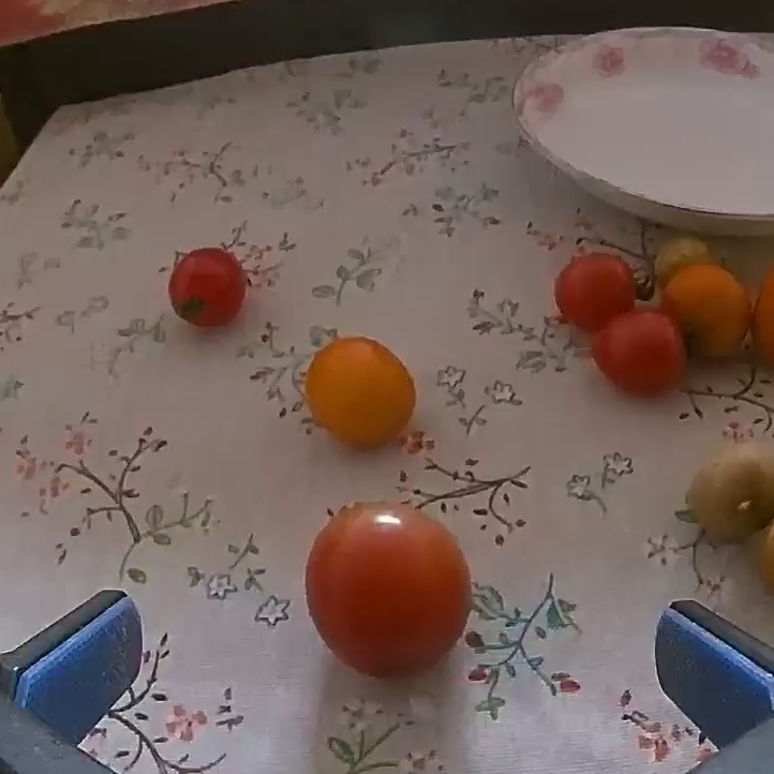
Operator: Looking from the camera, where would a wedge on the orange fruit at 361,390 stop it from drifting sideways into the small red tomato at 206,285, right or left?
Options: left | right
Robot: left
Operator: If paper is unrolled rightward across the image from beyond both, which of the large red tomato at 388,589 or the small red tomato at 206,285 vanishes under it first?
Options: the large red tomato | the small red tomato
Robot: the small red tomato
